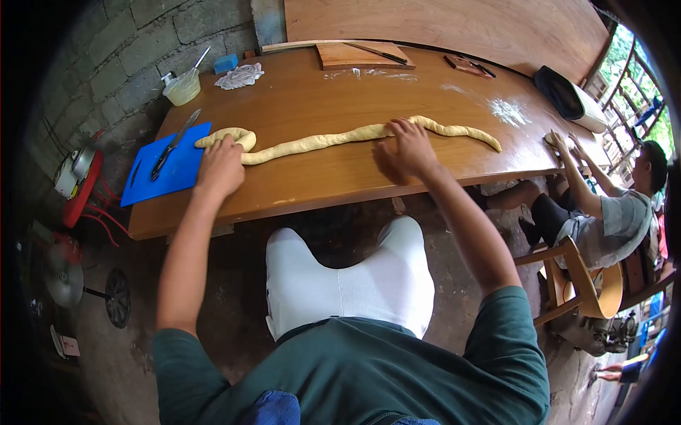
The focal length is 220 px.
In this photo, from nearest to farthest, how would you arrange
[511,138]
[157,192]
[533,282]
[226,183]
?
[226,183] → [157,192] → [511,138] → [533,282]

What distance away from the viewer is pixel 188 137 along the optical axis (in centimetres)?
48.3

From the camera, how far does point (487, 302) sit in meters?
0.27

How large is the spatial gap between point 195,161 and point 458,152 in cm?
69.4

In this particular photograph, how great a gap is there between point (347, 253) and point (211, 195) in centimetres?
95.4

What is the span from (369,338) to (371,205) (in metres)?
0.99

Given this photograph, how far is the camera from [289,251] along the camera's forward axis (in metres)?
0.64

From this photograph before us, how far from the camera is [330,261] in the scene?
3.862 feet

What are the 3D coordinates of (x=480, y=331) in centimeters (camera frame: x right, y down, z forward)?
(19.1, 17.2, 24.3)

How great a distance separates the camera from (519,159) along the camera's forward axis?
53.7cm

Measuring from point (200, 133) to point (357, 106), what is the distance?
469mm

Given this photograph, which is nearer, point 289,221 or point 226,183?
point 226,183

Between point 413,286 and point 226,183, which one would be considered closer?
point 226,183

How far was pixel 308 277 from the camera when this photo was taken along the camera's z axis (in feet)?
1.91

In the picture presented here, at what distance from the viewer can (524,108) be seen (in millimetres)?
715

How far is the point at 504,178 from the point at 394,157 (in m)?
0.37

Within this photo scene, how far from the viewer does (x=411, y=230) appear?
0.68m

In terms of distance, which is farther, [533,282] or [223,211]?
[533,282]

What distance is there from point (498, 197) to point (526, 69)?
97.2 cm

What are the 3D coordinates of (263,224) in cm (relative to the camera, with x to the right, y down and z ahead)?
(-53.2, 6.7, 126.3)

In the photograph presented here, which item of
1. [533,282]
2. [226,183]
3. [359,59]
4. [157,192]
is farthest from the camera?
[533,282]

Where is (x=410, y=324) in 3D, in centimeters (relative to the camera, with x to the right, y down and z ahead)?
(15.7, 28.7, 49.8)

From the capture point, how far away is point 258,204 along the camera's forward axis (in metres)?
0.42
